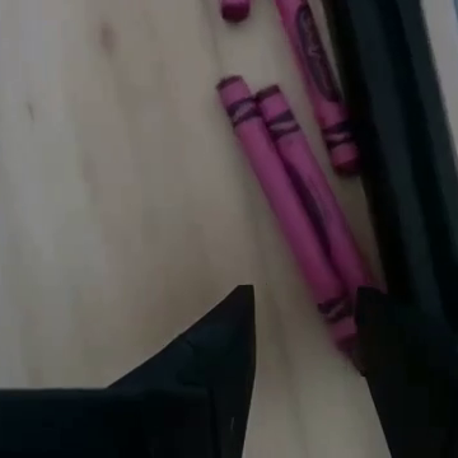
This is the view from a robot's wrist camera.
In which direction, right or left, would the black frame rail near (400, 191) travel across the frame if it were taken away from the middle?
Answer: right
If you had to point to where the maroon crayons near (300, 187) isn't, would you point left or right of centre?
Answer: left
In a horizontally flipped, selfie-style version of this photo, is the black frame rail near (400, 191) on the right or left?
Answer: left
